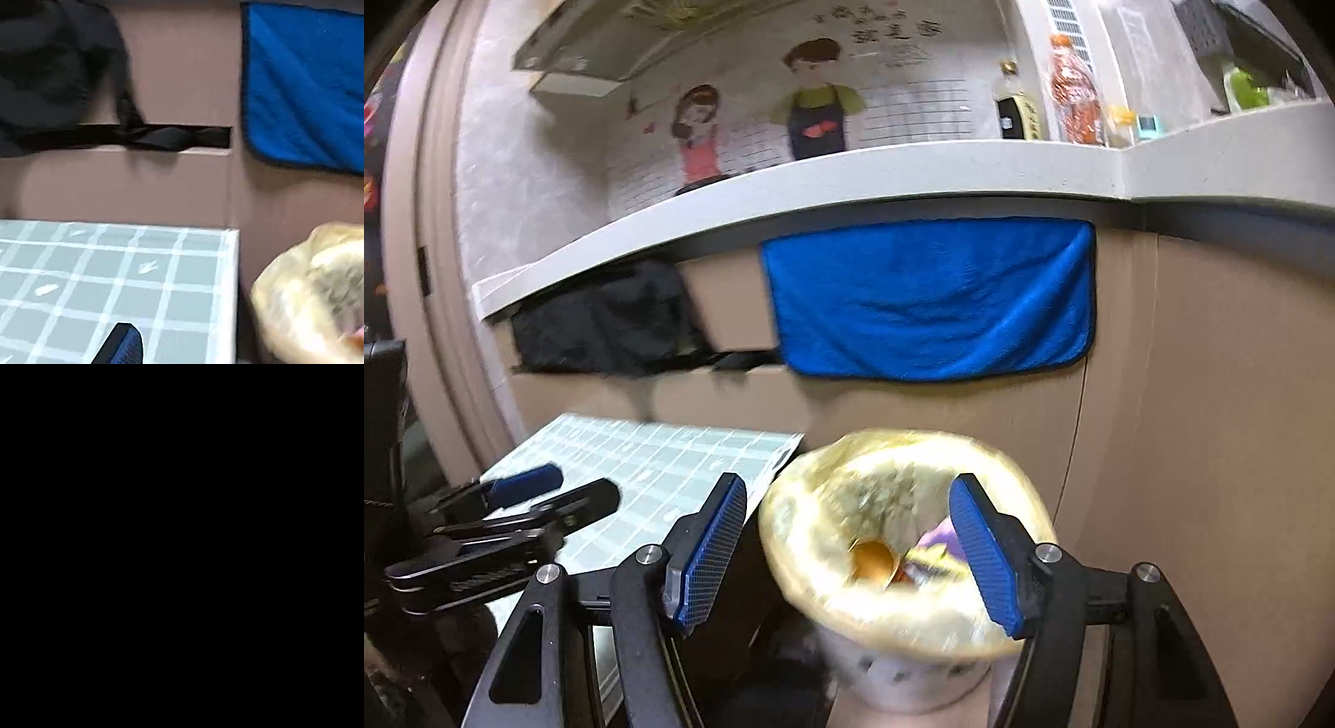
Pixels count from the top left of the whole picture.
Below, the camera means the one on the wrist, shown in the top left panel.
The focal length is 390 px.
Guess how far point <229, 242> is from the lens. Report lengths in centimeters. Roughly 43.6 centimeters.
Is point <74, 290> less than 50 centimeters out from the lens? Yep
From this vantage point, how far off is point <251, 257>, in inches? It's roughly 18.5 inches from the lens.
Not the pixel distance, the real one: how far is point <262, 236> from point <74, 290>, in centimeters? My estimate is 22.7 centimeters.
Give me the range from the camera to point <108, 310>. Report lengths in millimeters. It's about 343 millimeters away.
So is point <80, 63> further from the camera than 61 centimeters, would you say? Nope
